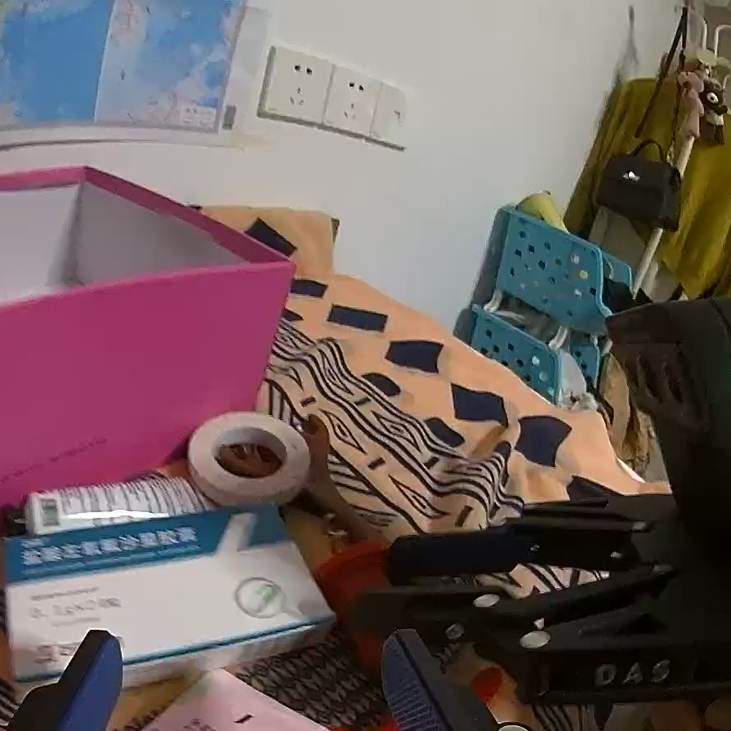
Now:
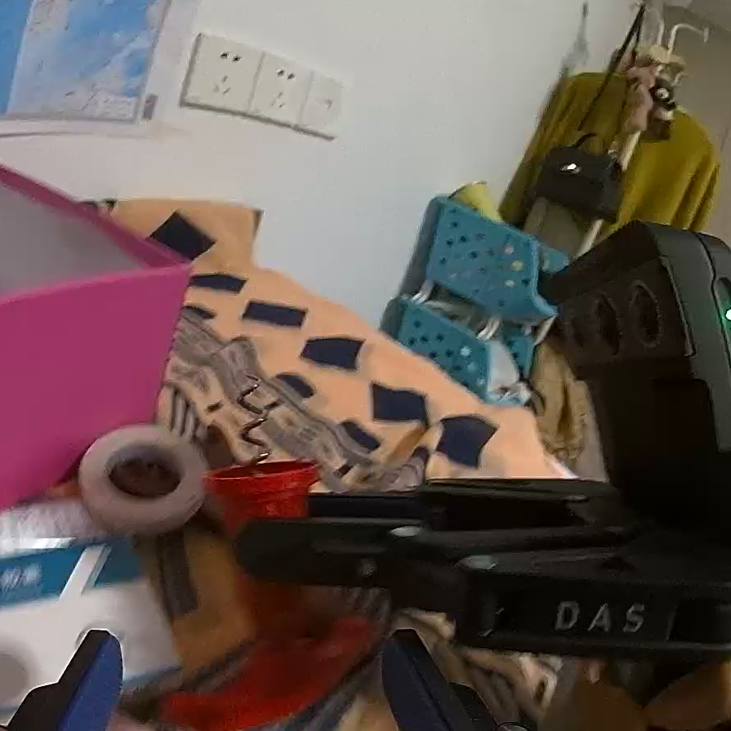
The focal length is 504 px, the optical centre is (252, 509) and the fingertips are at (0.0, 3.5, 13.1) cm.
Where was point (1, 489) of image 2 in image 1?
[110, 465]
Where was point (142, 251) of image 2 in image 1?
[242, 247]
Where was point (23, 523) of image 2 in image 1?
[134, 495]
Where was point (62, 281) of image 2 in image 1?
[163, 271]
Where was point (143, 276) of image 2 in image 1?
[245, 269]
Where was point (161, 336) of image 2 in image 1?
[265, 327]
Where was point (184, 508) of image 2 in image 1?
[289, 486]
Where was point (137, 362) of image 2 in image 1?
[241, 351]
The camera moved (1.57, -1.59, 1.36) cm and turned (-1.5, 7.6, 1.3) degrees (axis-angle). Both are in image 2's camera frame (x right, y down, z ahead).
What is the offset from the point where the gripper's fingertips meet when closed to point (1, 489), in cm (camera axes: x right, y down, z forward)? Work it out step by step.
Match in image 1: (110, 465)
Lens distortion: large, but it has little effect on this depth
With the camera's turn undone = (110, 465) rotated by (1.5, -7.6, -1.3) degrees = (33, 453)
Parallax in y = 453 - 489 = -36 px
Pixels from centre = 453 - 509 = -56 px
Depth = (focal length * move down - pixels from centre * move ahead) / parallax = (504 * (-1.59) - (-56) * 1.36) / (-36) = (-801.36 - (-76.16)) / (-36) = -725.2 / (-36) = 20.1 cm
Right of the camera ≈ -11.0 cm
Down from the camera ≈ -0.9 cm
Offset = (right, down, depth) - fingertips = (-11.0, -0.9, 20.1) - (0.0, 3.5, 13.1) = (-11.0, -4.4, 7.0) cm
Between the fingers? no
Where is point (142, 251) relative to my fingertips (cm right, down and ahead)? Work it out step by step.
Match in image 1: (242, 247)
Lens distortion: too large to triangulate
Depth ≈ 21.6 cm
Right of the camera ≈ -5.3 cm
Down from the camera ≈ -12.4 cm
Offset = (right, down, depth) - fingertips = (-5.3, -12.4, 21.6) - (0.0, 3.5, 13.1) = (-5.3, -15.9, 8.5) cm
Between the fingers? no
